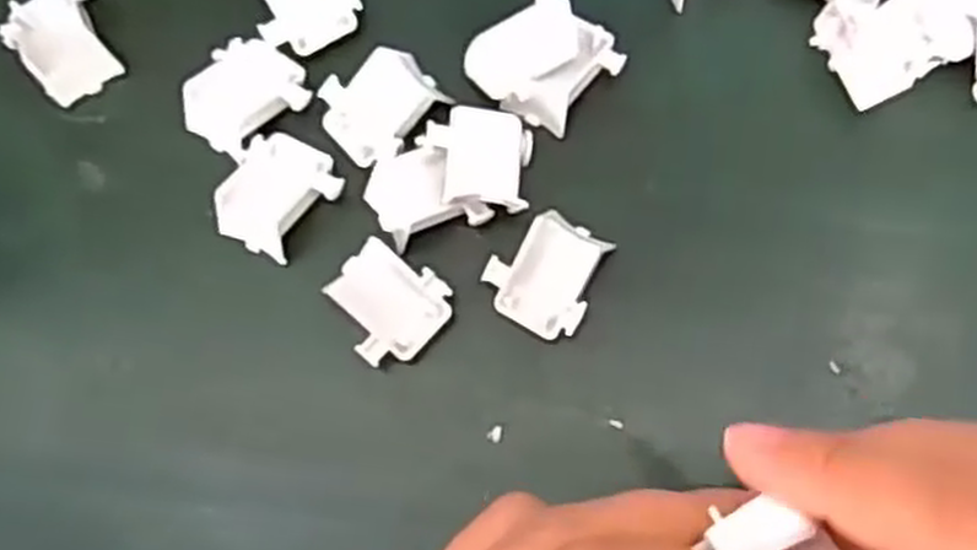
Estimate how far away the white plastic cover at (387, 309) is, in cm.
27.1
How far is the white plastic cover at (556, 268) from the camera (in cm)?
27.3
